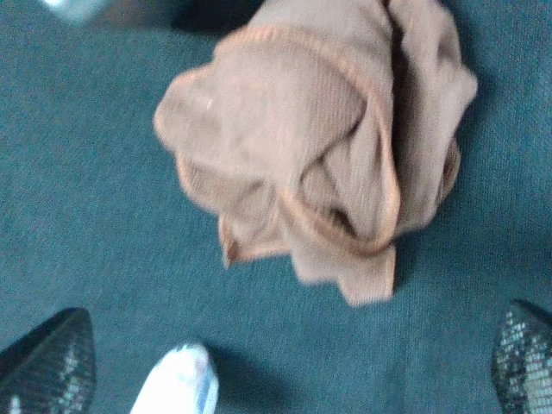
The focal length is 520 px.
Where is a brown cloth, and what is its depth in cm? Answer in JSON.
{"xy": [279, 131], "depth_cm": 17.1}
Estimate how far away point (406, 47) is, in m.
0.191
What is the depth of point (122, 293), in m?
0.288
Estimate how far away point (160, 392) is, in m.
0.270
